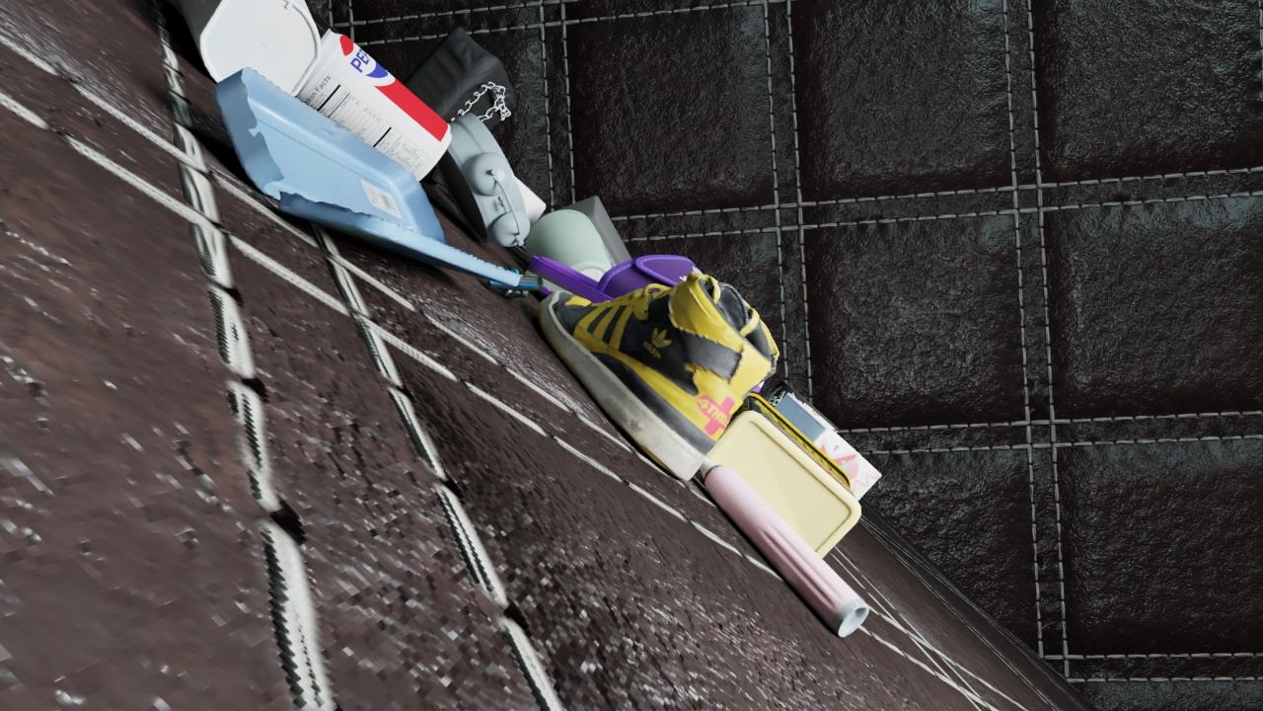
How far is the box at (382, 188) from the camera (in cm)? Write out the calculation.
Edges: (214, 87), (530, 290)
True size across the view ≈ 20.8 cm
Size in pixels = √((530 - 214)² + (290 - 87)²) = 376 px
Focal length ≈ 910 px
Depth = focal length × true size / size in pixels = 910 × 20.8 / 376 = 50.3 cm
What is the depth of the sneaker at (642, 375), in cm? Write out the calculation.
Edges: (542, 299), (703, 462)
True size across the view ≈ 17.1 cm
Size in pixels = √((703 - 542)² + (462 - 299)²) = 229 px
Depth = focal length × true size / size in pixels = 910 × 17.1 / 229 = 68.0 cm
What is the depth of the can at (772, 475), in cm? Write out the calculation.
Edges: (726, 430), (855, 524)
True size across the view ≈ 13.2 cm
Size in pixels = √((855 - 726)² + (524 - 430)²) = 160 px
Depth = focal length × true size / size in pixels = 910 × 13.2 / 160 = 75.1 cm
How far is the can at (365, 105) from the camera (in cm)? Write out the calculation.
Edges: (314, 62), (445, 151)
True size across the view ≈ 13.8 cm
Size in pixels = √((445 - 314)² + (151 - 62)²) = 158 px
Depth = focal length × true size / size in pixels = 910 × 13.8 / 158 = 79.5 cm
